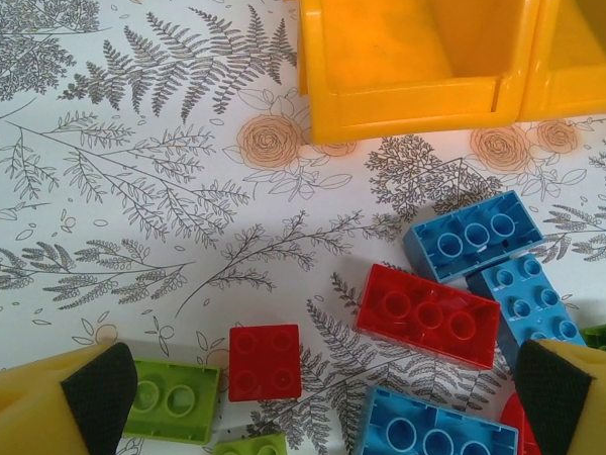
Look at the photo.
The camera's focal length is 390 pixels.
left or right: gripper position relative to the longer red lego located at (x=429, y=315) in the image? Left
Would the fingertips overshoot the level of the lime lego located at (x=172, y=401) were the gripper moved 0.1 metres forward along its axis? Yes
In the photo, is the small red lego located at (x=263, y=362) right or left of the longer red lego located at (x=429, y=315)? Left
Horizontally in the photo, is the path from the small red lego located at (x=263, y=362) to the lime lego located at (x=172, y=401) to the right or to the left? Left
